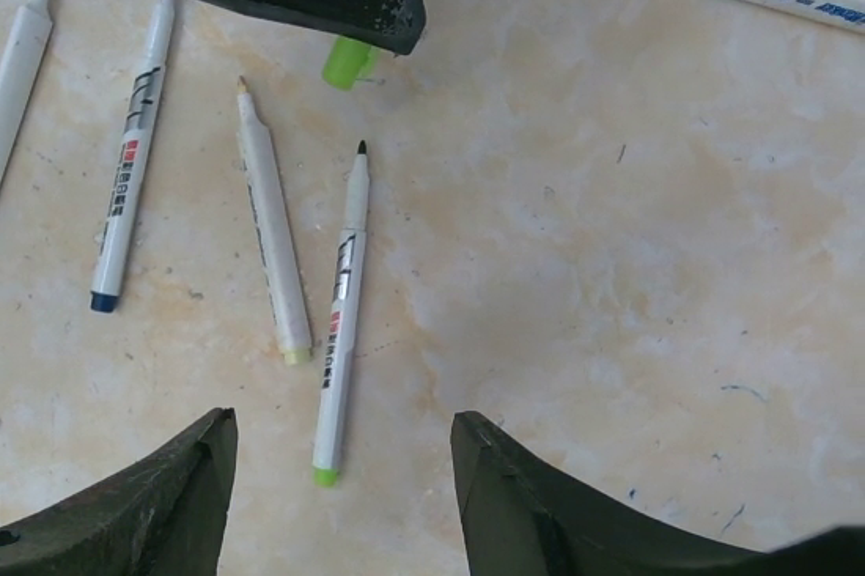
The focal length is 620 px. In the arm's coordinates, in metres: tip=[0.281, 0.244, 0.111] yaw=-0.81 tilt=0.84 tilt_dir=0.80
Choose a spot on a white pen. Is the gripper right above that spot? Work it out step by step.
White pen: pixel (338, 354)
Going straight down, the gripper lands at: (359, 379)
Error right in the image ≈ -0.007 m
Error up in the image ≈ 0.010 m
Image right, in the arm's axes = (cos(yaw), sin(yaw)) = (cos(-0.81), sin(-0.81)) = (0.689, -0.724)
Image up, in the arm's axes = (-sin(yaw), cos(yaw)) = (0.724, 0.689)
Move = error right × image right + error up × image up = -0.007 × (0.689, -0.724) + 0.010 × (0.724, 0.689) = (0.002, 0.012) m
Goal = tip + move = (0.281, 0.244) + (0.002, 0.012) = (0.283, 0.256) m
Length of the move = √(0.002² + 0.012²) = 0.012 m
Lined up (within 0.02 m)? 0.012 < 0.02, so yes
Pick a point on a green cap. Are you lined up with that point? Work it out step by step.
Green cap: pixel (324, 479)
Going straight down, the gripper lands at: (359, 379)
Error right in the image ≈ -0.012 m
Error up in the image ≈ -0.038 m
Image right, in the arm's axes = (cos(yaw), sin(yaw)) = (cos(-0.81), sin(-0.81)) = (0.689, -0.724)
Image up, in the arm's axes = (-sin(yaw), cos(yaw)) = (0.724, 0.689)
Move = error right × image right + error up × image up = -0.012 × (0.689, -0.724) + (-0.038) × (0.724, 0.689) = (-0.036, -0.017) m
Goal = tip + move = (0.281, 0.244) + (-0.036, -0.017) = (0.245, 0.227) m
Length of the move = √((-0.036)² + (-0.017)²) = 0.040 m
Lined up (within 0.02 m)? 0.040 ≥ 0.02, so no
